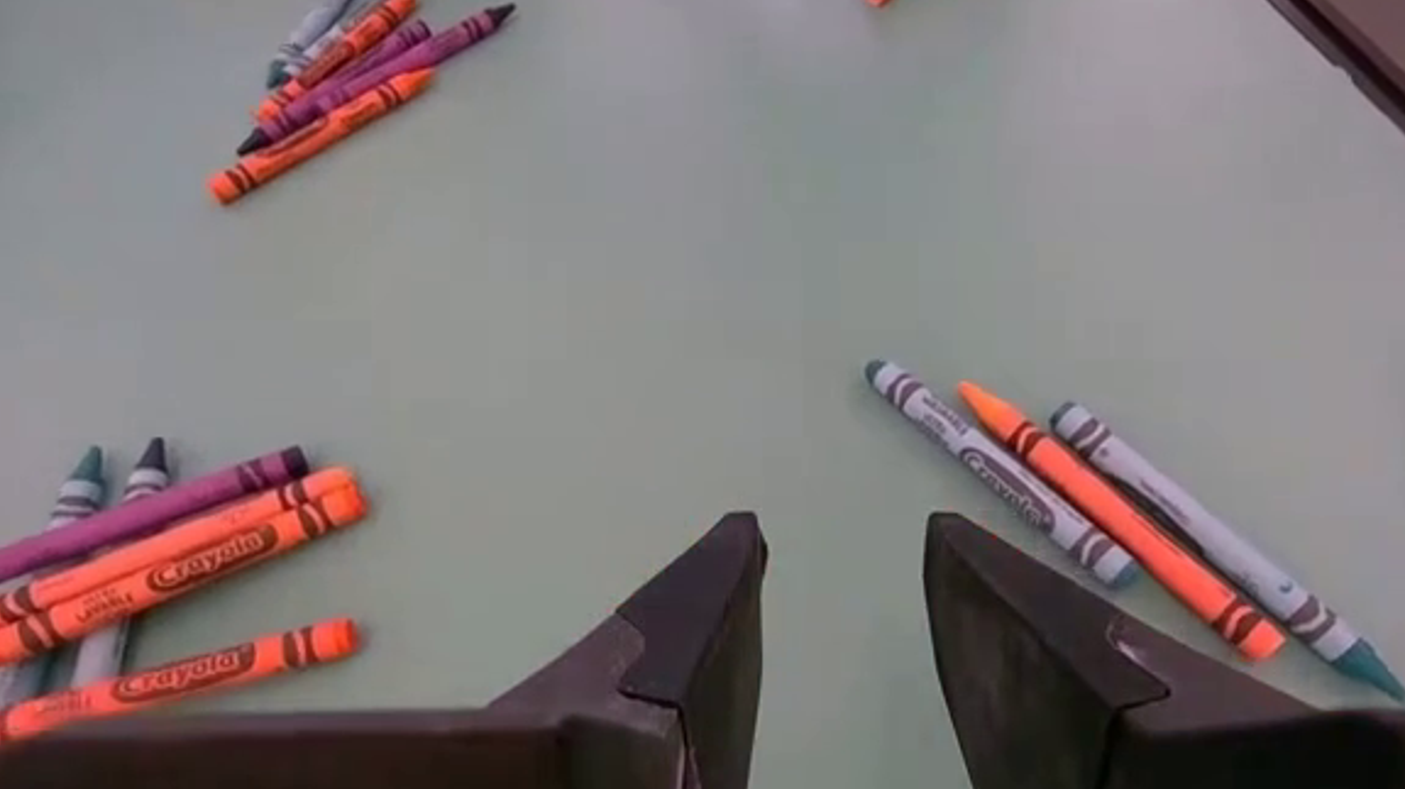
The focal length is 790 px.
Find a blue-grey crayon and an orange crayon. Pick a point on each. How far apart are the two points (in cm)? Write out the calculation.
Blue-grey crayon: pixel (1020, 489), depth: about 19.4 cm
Orange crayon: pixel (1073, 479), depth: about 19.4 cm
Gap across the image: about 1.4 cm
Depth gap = 19.4 - 19.4 = 0.0 cm
Total distance = sqrt(gap across the image^2 + depth gap^2) = sqrt(1.4^2 + 0.0^2) = 1.4 cm
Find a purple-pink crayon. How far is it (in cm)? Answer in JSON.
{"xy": [482, 25], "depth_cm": 33.0}
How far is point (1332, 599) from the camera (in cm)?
17.8
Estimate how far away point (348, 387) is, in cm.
23.6
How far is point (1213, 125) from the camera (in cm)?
26.9
